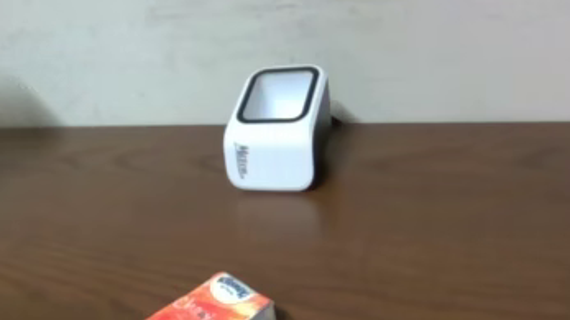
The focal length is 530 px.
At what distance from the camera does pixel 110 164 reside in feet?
2.072

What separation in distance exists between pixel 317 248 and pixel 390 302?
8.3 cm

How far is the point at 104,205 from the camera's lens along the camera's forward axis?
536 mm

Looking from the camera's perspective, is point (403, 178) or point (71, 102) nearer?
point (403, 178)

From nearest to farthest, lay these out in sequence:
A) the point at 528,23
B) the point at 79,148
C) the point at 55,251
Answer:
the point at 55,251 → the point at 528,23 → the point at 79,148

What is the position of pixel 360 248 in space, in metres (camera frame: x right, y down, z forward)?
(0.058, 0.069, 0.414)

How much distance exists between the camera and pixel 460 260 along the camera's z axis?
15.22 inches

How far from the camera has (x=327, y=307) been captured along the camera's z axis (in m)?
0.358

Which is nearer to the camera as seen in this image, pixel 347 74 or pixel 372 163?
pixel 372 163

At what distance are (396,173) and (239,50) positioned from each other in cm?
25.3

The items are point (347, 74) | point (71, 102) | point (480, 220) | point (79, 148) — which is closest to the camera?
point (480, 220)

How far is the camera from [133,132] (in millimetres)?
720

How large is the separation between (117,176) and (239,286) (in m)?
0.308

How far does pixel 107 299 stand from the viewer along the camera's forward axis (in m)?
0.395

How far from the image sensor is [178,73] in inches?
27.15

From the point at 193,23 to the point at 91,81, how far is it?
19.0 cm

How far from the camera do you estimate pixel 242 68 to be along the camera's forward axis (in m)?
0.658

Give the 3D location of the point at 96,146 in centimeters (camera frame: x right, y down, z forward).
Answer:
(-25.0, -1.7, 69.0)

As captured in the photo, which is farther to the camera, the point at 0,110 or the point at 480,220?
the point at 0,110

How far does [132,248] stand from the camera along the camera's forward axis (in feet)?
1.499

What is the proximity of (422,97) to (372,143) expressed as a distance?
3.17 inches

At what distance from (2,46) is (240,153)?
1.579 feet

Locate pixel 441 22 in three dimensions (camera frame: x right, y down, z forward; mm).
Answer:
(156, -137, 564)
